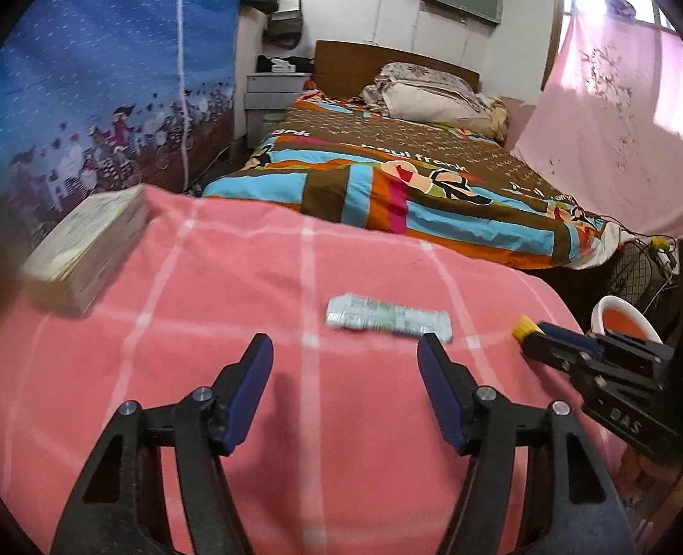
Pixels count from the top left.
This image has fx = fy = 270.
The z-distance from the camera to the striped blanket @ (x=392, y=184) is 48.4cm.
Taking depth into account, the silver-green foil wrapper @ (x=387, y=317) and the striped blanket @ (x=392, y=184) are 38.4cm apart.
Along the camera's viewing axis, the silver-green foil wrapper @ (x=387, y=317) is 16.1cm out.
